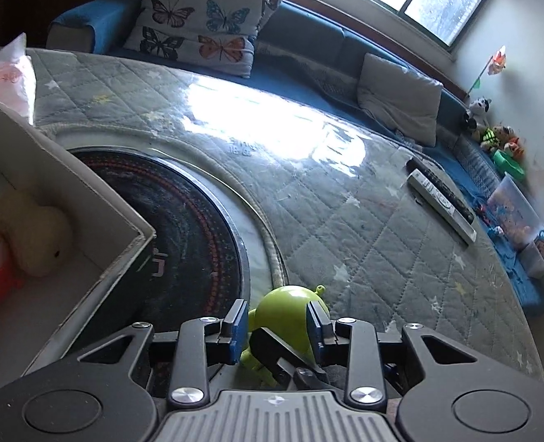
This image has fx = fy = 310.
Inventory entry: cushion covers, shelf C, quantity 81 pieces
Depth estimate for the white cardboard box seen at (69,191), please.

It's 142 mm away.

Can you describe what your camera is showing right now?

Your black gripper is at a round green object on a grey patterned table, with a dark round mat, an open white box and remote-like objects on it, and blue seating with cushions behind.

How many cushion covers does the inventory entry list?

81 pieces

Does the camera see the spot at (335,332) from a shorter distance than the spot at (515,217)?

Yes

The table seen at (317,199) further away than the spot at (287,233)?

Yes

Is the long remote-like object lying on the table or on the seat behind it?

Table

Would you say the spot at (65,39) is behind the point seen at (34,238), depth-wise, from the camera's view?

Yes

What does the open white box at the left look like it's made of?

It looks like it's made of cardboard.

